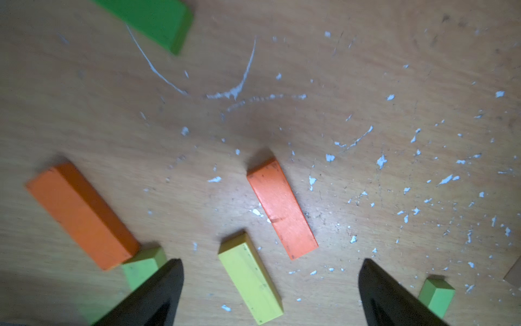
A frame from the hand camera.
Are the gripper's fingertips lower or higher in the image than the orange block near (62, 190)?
In the image, the gripper's fingertips appear lower than the orange block near (62, 190).

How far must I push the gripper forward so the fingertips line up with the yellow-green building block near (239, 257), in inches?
About 2.0 inches, forward only.

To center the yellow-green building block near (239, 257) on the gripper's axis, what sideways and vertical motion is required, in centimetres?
It's 2.5 centimetres left and 5.8 centimetres down in the gripper's frame.

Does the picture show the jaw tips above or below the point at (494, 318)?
In the picture, the jaw tips are above the point at (494, 318).

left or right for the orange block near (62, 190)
Easy: left.

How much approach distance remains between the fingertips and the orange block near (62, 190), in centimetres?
Approx. 5.5 centimetres.

